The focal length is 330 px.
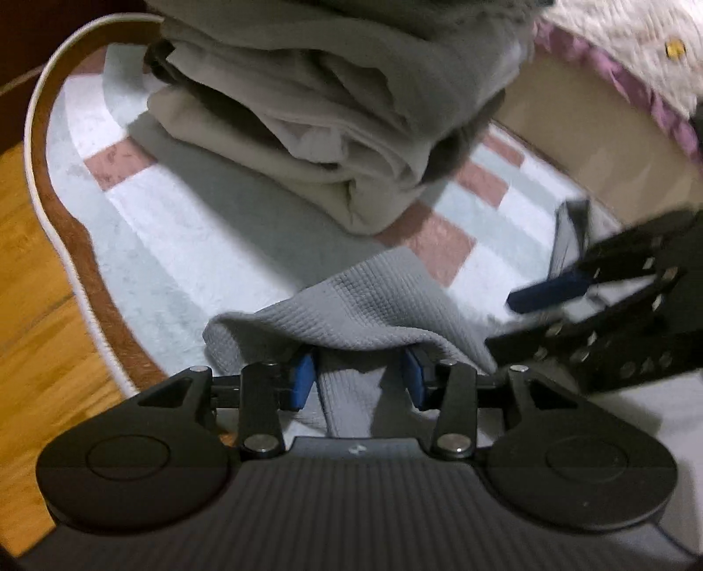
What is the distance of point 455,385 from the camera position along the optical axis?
0.290 ft

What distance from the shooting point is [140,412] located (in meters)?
0.063

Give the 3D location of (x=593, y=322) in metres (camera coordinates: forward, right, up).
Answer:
(0.139, 0.126, -0.025)

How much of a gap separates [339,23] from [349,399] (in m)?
0.175

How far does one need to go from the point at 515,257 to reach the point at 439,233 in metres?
0.086

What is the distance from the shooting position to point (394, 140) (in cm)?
15.0

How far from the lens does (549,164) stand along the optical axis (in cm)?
43.9

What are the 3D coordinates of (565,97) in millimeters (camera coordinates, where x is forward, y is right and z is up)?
(358, 313, 265)

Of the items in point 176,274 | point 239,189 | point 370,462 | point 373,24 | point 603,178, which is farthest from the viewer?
point 603,178

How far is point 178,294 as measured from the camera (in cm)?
17.3

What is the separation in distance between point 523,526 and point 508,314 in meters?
0.227

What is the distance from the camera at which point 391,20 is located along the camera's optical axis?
0.114 m

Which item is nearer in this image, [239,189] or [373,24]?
[373,24]

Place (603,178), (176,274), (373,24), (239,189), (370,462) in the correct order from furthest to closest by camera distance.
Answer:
(603,178)
(239,189)
(176,274)
(373,24)
(370,462)

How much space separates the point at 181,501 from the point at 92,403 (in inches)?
5.42

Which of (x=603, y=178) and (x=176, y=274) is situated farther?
(x=603, y=178)

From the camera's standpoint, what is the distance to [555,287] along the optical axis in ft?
0.567

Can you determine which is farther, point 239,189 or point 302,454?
point 239,189

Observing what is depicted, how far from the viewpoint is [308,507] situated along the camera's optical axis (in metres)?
0.045

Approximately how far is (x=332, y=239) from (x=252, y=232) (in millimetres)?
54

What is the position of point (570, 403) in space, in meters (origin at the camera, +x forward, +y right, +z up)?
(0.071, 0.059, -0.035)

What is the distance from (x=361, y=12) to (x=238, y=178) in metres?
0.149

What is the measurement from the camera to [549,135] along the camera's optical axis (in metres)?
0.413
